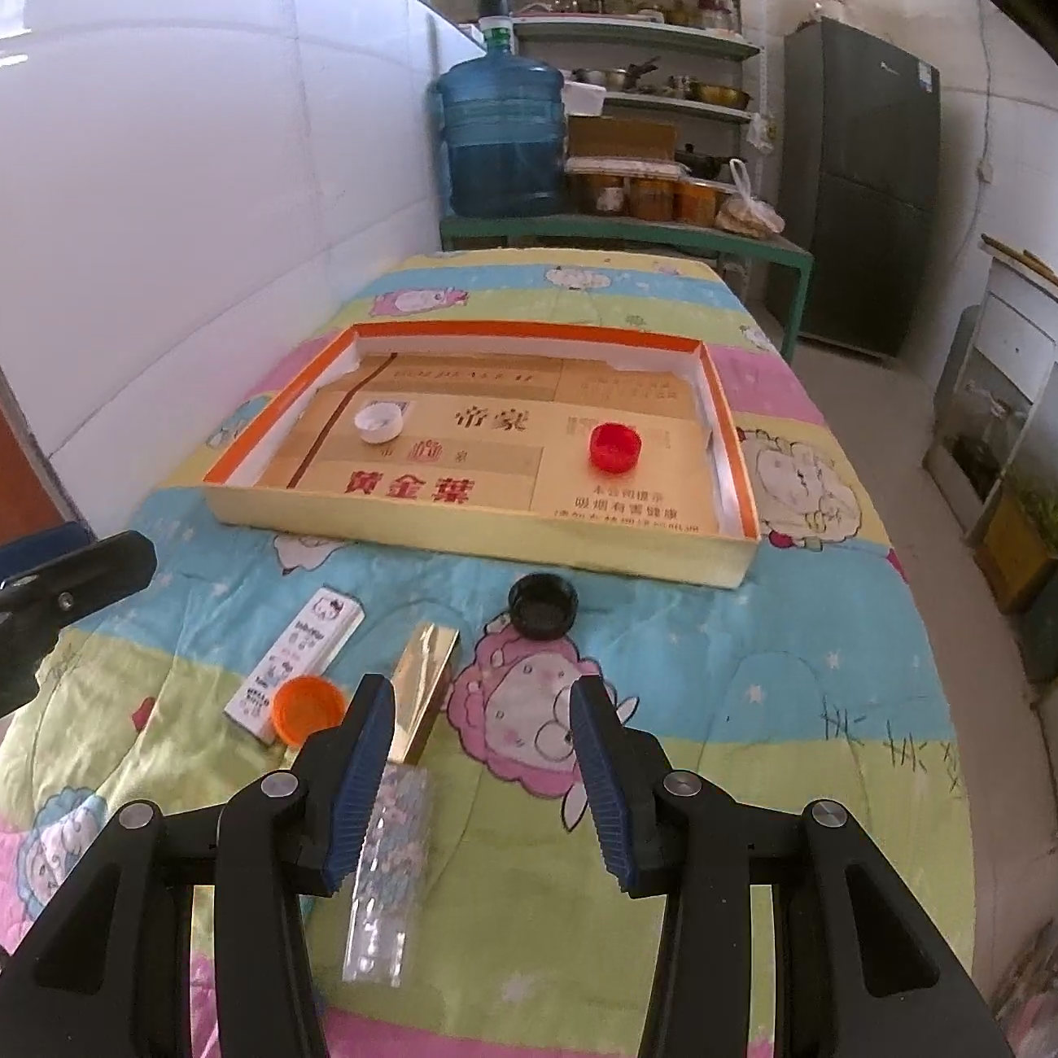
The black cap located at (544, 607) is roughly 3.0 cm across.
The camera depth at the soft cartoon-print quilt located at (780, 652) is 19.9 cm.
From the camera's viewpoint, the closer of the gold box located at (426, 692) and the red cap located at (615, 446) is the gold box.
The distance between the lens and the tray located at (480, 544) is 24.2 cm.
Of the black cap located at (544, 607) and the white cap located at (379, 421), nearest the camera position is the black cap.
